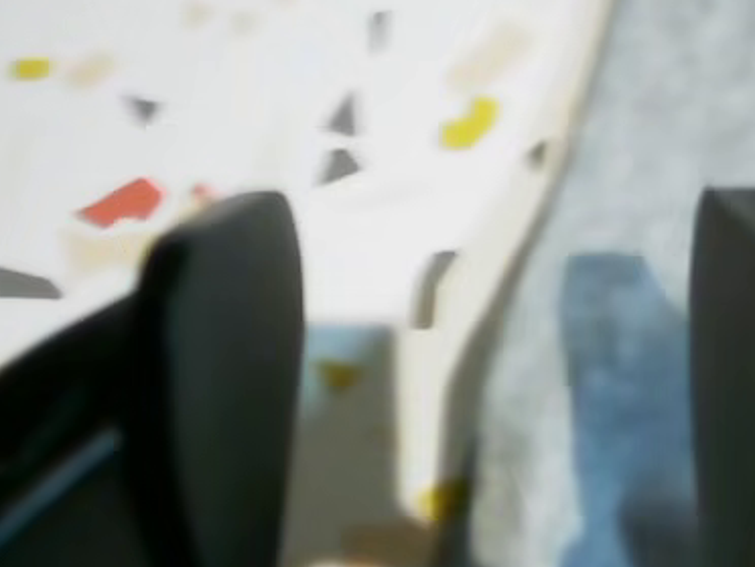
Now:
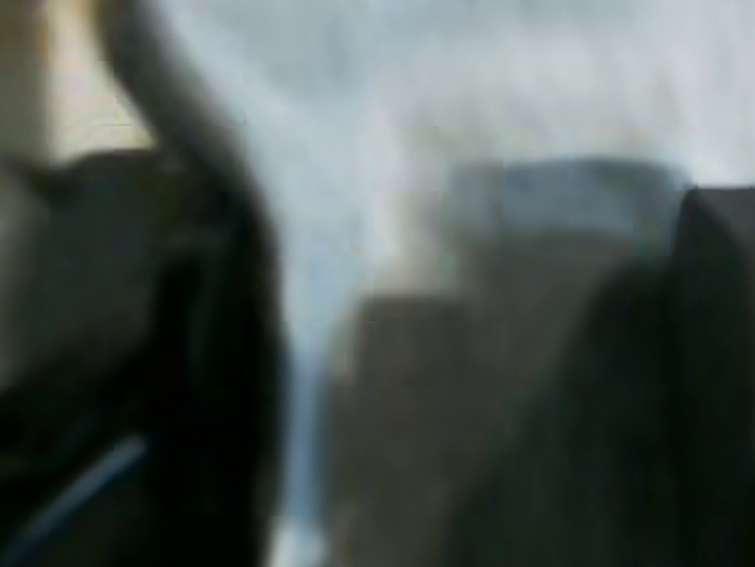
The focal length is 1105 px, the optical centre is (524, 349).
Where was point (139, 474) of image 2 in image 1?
on the gripper
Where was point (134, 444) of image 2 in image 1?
on the gripper
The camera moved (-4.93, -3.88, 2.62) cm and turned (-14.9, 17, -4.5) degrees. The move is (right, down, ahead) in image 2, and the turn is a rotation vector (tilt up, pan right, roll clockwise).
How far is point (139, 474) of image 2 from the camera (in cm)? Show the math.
In image 1: it moves with the camera, so can't triangulate
Depth ≈ 8.6 cm
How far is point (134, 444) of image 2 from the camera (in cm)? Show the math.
In image 1: it moves with the camera, so can't triangulate
Depth ≈ 8.5 cm
